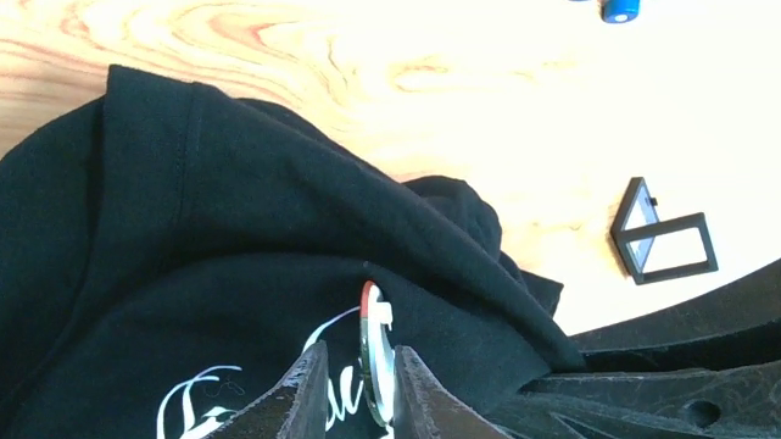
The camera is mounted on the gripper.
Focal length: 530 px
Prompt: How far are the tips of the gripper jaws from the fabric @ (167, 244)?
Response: That's about 7.3 centimeters.

